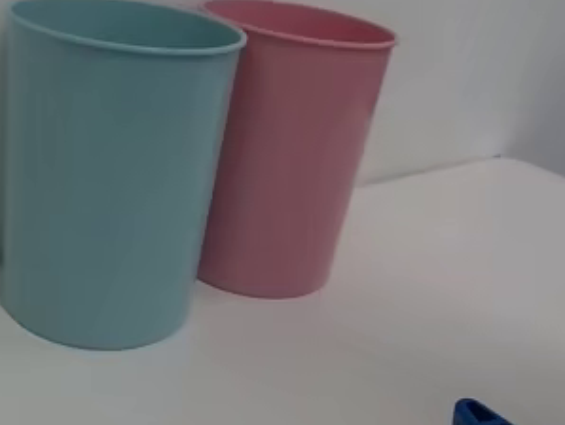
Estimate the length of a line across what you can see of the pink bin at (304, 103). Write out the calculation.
Actual size ≈ 26.6 cm
Edges: (295, 295), (299, 5)
Apparent size = sqrt((299 - 295)^2 + (295 - 5)^2) = 290 px
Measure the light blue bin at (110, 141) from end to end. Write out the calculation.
Actual size ≈ 26.7 cm
Edges: (67, 344), (131, 3)
Apparent size = sqrt((131 - 67)^2 + (344 - 3)^2) = 347 px
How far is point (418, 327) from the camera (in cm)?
62.6
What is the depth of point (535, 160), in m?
1.139
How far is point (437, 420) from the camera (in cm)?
51.3
